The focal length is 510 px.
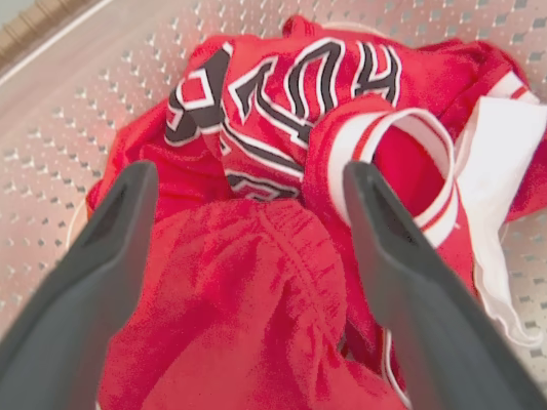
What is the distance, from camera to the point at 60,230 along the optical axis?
10.39 inches

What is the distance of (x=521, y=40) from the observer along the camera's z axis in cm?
23.2

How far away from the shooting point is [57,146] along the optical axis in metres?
0.219

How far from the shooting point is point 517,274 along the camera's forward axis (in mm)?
264

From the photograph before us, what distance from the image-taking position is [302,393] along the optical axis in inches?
6.84

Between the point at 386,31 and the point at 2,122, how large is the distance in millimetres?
209

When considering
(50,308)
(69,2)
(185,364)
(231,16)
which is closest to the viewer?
(50,308)

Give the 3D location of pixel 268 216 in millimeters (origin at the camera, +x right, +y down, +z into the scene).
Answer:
(-2, 4, 189)

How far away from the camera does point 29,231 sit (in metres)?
0.238

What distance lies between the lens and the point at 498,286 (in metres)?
0.230

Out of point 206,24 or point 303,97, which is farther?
point 206,24

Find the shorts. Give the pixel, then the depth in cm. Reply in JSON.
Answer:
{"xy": [238, 361], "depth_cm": 17.7}

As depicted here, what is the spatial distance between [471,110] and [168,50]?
0.460 feet

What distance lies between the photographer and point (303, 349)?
171mm

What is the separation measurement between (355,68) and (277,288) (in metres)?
0.099

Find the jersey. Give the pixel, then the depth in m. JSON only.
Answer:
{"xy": [279, 95], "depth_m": 0.202}

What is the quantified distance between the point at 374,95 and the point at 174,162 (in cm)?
9.8

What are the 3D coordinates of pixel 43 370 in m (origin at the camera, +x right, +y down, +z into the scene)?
(-0.030, 0.021, 0.067)

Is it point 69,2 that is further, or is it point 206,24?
point 206,24
